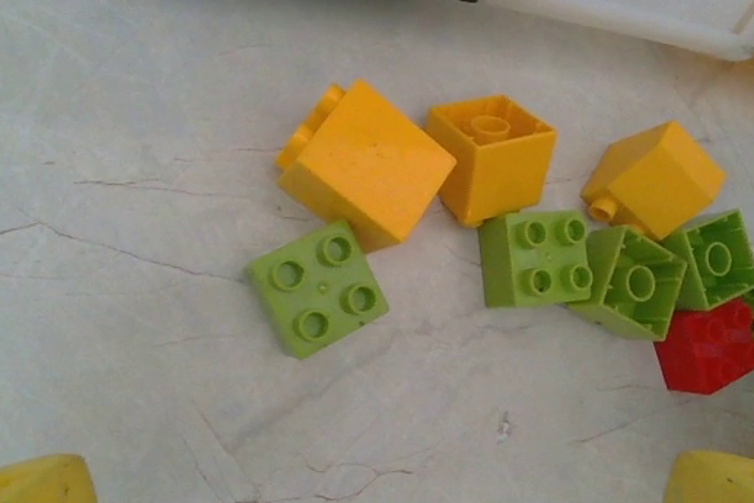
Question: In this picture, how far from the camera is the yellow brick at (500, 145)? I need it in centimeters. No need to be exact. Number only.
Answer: 18

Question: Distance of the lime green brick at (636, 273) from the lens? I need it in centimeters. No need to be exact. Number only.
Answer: 21

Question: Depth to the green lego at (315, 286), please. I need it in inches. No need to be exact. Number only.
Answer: 7

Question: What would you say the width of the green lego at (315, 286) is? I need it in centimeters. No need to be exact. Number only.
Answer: 3

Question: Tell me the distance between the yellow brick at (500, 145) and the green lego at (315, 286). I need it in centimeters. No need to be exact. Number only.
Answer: 7

